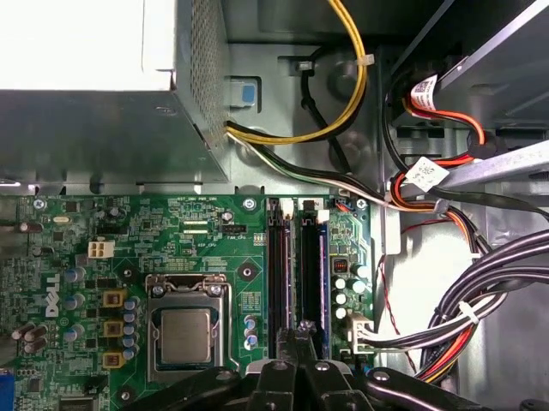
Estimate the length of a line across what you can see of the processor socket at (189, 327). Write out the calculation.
Physical size: about 4.7 cm
Edges: (148, 328), (225, 327)
Size in pixels = sqrt((225 - 148)^2 + (328 - 327)^2) = 77 px
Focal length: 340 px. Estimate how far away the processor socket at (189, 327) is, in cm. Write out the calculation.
Depth = focal length * physical size / size in pixels = 340 * 4.7 / 77 = 20.8 cm
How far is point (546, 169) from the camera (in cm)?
10.6
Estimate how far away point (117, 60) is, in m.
0.08
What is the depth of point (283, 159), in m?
0.23
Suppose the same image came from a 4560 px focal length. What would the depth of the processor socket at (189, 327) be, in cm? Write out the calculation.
Depth = focal length * physical size / size in pixels = 4560 * 4.7 / 77 = 278.3 cm
